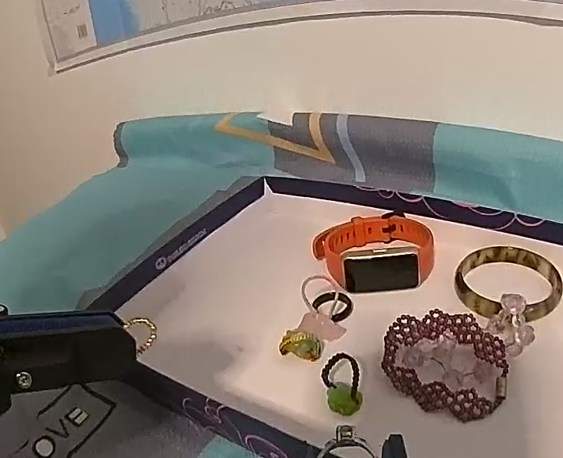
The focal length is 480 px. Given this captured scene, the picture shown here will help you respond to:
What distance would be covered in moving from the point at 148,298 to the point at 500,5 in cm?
31.6

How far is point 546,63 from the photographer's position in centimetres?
29.9

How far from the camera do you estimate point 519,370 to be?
194 millimetres

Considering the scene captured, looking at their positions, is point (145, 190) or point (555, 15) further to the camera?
point (145, 190)

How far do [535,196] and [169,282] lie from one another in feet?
0.879

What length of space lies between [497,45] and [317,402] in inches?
11.28

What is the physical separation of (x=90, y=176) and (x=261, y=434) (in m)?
0.725

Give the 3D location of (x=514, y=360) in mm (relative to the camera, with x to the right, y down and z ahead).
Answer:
(109, 59, 200)

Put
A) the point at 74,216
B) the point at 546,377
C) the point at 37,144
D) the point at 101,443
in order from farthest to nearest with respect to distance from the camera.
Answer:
the point at 37,144, the point at 74,216, the point at 101,443, the point at 546,377

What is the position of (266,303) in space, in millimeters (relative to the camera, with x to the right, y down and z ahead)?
(-9, 43, 275)

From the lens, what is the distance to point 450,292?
0.823 feet

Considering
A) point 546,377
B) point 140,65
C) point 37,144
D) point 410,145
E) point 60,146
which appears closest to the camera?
point 546,377

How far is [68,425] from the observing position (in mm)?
224

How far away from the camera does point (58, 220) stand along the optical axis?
479 mm

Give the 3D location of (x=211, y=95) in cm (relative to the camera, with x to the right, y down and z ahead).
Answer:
(-8.1, -15.2, 52.5)

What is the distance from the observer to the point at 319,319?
238 mm

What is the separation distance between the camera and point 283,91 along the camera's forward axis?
464 millimetres

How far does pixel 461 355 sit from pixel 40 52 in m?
0.799

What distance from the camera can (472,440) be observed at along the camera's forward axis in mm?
169

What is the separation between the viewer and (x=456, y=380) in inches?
7.58

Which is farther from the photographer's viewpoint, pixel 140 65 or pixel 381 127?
pixel 140 65

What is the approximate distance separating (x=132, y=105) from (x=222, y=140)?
0.195 m

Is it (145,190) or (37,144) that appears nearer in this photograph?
(145,190)
